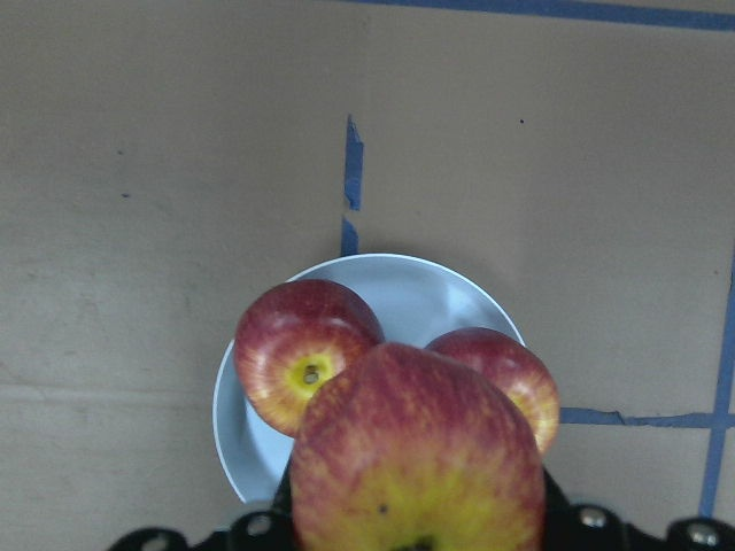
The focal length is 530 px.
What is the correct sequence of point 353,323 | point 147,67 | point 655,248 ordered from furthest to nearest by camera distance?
1. point 655,248
2. point 147,67
3. point 353,323

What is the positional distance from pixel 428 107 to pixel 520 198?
73 mm

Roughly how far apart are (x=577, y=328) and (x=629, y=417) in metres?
0.066

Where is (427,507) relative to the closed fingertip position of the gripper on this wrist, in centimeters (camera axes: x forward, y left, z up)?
(-4.8, 0.0, 1.0)

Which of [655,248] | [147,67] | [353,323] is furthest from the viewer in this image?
[655,248]

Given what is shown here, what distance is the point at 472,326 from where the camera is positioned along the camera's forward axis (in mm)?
302

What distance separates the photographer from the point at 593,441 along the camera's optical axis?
0.323 meters

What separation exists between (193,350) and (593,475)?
25.3cm

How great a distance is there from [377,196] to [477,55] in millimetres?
95

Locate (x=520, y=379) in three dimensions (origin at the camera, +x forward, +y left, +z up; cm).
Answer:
(24.5, -6.7, -5.0)

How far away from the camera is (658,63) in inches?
11.64

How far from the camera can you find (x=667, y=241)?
30.9cm

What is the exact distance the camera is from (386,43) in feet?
0.950

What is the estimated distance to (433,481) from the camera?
11.3 cm

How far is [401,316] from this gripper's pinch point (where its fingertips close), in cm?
14.8

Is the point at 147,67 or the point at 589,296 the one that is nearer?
the point at 147,67

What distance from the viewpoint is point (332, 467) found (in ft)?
0.382

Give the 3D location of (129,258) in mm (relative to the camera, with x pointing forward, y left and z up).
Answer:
(300, 139, 7)

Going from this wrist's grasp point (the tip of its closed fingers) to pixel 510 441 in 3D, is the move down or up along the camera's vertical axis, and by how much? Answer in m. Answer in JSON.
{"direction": "up", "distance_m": 0.021}

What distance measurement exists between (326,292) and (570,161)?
0.160 m

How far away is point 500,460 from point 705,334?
26.3 centimetres

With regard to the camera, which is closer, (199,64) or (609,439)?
(199,64)

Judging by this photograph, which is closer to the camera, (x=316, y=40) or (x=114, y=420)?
(x=316, y=40)

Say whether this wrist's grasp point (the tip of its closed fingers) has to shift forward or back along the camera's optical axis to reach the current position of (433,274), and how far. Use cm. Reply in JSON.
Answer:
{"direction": "forward", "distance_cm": 13.2}

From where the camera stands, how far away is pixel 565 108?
0.975 ft

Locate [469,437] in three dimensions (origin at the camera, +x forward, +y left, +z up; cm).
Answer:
(11.8, -2.1, -3.7)

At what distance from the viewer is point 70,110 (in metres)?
0.289
